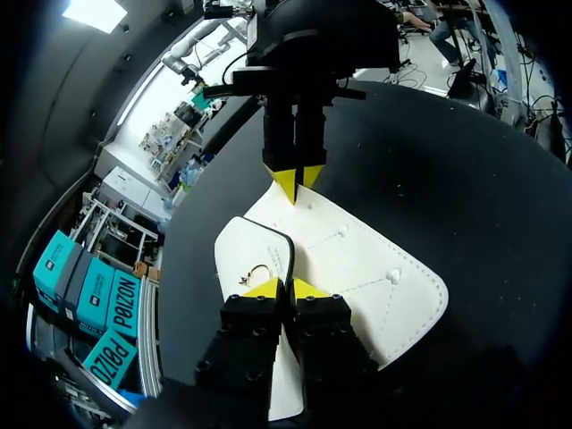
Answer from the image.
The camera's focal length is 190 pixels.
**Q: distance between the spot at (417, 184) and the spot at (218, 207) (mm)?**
341 millimeters.

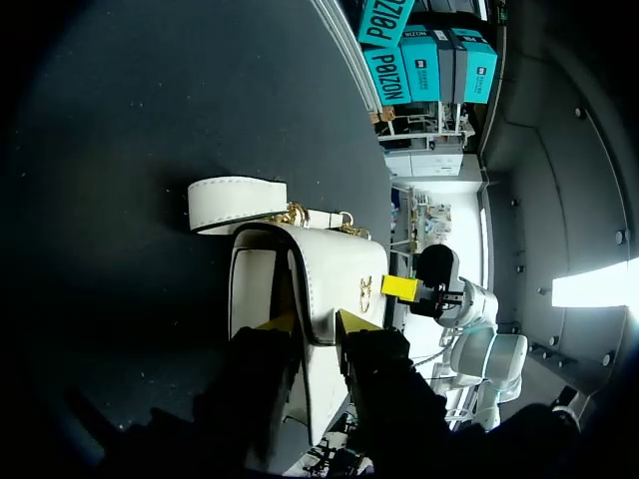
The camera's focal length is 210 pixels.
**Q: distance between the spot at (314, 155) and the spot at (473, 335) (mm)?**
440 millimeters.

